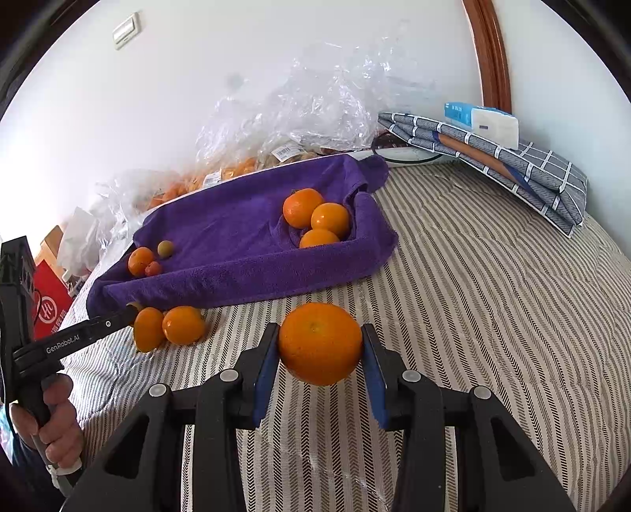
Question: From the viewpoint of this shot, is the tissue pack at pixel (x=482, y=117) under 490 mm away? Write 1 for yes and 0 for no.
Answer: 1

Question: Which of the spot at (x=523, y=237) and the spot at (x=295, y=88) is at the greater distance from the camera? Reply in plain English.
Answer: The spot at (x=295, y=88), I'd say.

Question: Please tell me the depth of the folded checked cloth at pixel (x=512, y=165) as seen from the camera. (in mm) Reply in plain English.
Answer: Around 185 mm.

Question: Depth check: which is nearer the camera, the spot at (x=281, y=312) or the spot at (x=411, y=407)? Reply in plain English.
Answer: Going with the spot at (x=411, y=407).

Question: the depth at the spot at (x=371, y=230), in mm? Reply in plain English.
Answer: It's about 176 mm away.

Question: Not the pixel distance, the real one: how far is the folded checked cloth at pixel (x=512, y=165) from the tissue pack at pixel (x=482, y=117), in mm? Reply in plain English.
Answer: Roughly 124 mm.

